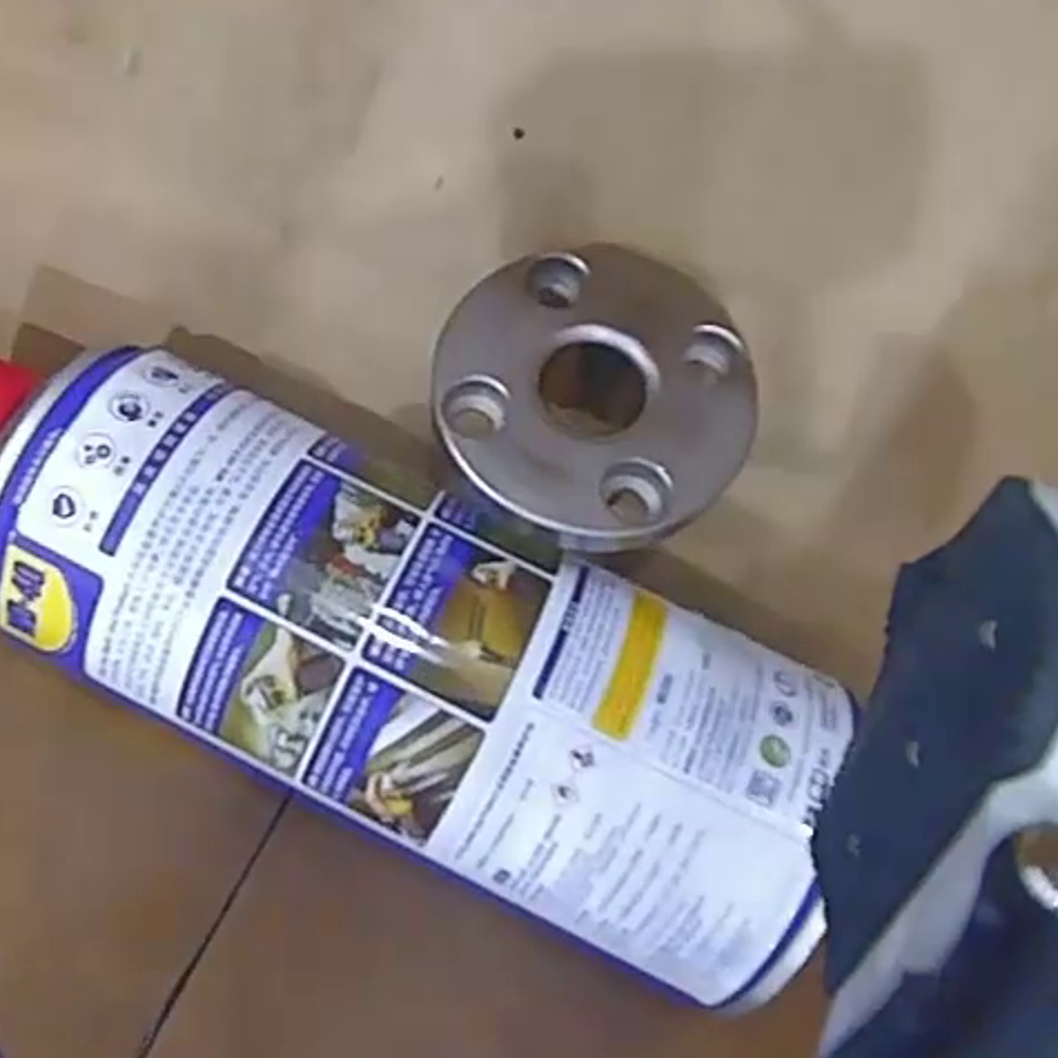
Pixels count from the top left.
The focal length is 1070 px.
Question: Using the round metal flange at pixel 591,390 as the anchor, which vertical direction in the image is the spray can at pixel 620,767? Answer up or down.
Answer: down

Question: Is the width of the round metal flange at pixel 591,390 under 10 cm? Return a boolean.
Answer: true

